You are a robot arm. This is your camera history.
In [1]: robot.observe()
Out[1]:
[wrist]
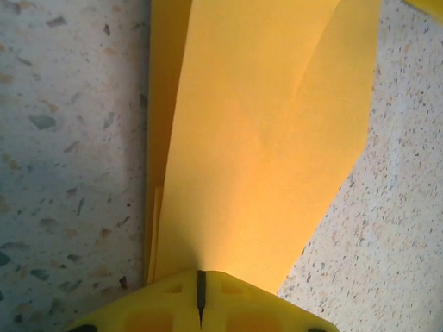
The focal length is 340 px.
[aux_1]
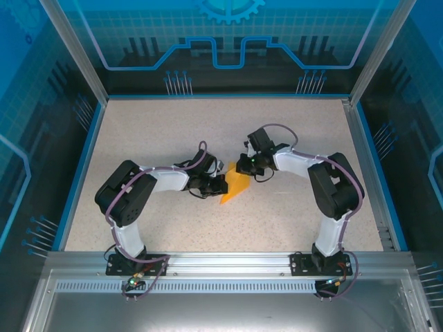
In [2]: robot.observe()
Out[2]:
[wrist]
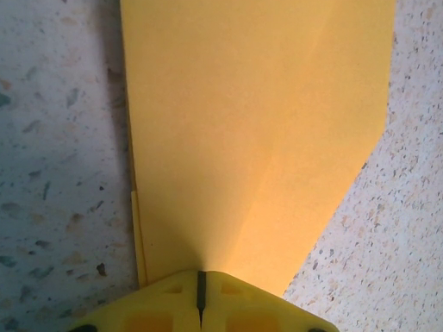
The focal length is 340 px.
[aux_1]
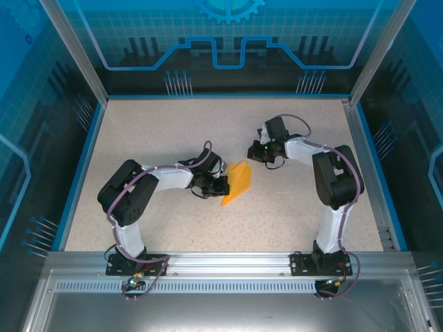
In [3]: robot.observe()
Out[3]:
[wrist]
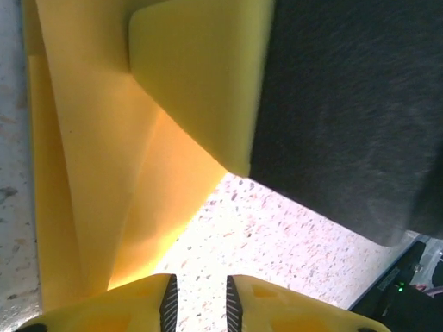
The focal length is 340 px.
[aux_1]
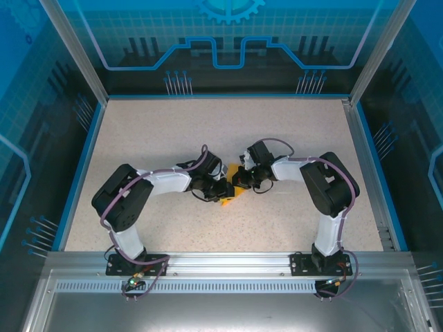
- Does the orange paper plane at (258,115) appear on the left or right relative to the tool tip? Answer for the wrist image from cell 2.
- right
